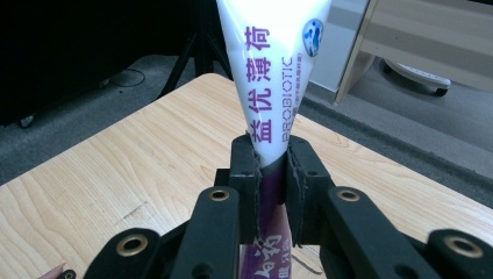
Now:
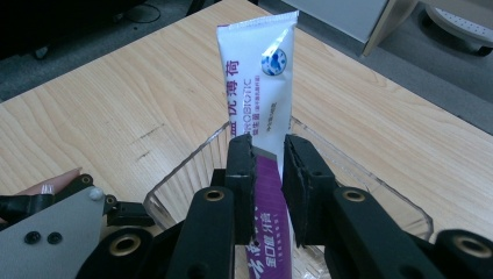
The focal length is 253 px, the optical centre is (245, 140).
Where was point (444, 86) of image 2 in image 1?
[413, 126]
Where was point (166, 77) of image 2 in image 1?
[148, 154]
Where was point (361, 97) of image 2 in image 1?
[327, 159]
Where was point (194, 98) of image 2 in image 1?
[175, 173]
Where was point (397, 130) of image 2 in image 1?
[361, 188]
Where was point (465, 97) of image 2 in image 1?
[433, 134]
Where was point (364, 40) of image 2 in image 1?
[334, 89]
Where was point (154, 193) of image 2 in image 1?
out of view
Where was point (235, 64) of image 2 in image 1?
moved
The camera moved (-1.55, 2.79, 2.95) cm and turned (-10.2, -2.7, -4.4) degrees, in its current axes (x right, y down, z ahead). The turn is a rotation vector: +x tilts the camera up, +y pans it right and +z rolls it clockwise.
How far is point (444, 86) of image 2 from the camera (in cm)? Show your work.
In image 1: (413, 126)
Lens distortion: small
With the camera's turn undone = (413, 126) rotated by (10.2, 2.7, 4.4) degrees = (437, 93)
Parallax in x = 437 − 444 = -7 px, too small to triangulate
Depth ≈ 121.6 cm
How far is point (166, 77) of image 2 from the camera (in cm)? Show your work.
In image 1: (148, 154)
Lens distortion: small
With the camera's turn undone = (148, 154) rotated by (10.2, 2.7, 4.4) degrees = (162, 102)
Parallax in y = 102 − 77 = 25 px
Pixels from centre = 102 − 140 = -38 px
Depth = (focal length × move down − pixels from centre × move ahead) ÷ parallax = (253 × 2.79 − (-38) × 2.95) ÷ 25 = (705.87 − (-112.1)) ÷ 25 = 817.97 ÷ 25 = 32.7 cm
